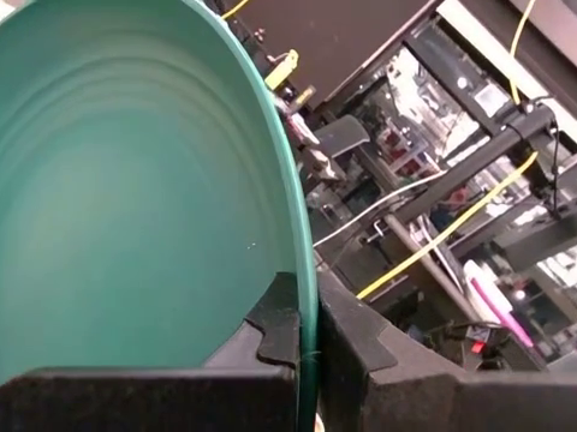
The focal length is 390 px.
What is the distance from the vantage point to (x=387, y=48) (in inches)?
120.85

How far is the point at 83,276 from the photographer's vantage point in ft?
0.520

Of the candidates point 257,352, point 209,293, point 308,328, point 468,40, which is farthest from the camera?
point 468,40

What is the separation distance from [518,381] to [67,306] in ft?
0.558

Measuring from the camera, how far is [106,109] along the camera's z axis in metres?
0.163

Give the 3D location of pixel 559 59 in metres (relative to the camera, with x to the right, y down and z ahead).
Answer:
(1.916, -1.113, 2.906)

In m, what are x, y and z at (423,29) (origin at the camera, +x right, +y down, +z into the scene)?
(1.034, -1.440, 3.081)

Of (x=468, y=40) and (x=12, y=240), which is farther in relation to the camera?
(x=468, y=40)

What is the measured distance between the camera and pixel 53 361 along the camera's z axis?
0.155m

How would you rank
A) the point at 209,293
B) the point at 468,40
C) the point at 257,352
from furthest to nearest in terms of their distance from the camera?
the point at 468,40, the point at 209,293, the point at 257,352

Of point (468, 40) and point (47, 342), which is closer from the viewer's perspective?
point (47, 342)

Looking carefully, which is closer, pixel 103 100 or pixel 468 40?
pixel 103 100

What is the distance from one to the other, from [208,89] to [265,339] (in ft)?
0.328

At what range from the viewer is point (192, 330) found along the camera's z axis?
0.138 metres

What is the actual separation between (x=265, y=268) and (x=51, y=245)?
10.8 centimetres

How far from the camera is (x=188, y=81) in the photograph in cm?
14.3

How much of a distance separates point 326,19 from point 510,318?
267.9 cm

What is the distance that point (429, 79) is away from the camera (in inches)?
124.74

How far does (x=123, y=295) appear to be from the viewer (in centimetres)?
15.1

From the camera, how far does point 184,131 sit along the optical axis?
0.146 m

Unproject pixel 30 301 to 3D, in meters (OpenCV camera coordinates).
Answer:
(-0.116, 0.039, 0.165)

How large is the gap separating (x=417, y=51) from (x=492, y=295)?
2614 mm

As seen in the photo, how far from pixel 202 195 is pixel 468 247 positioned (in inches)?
126.91
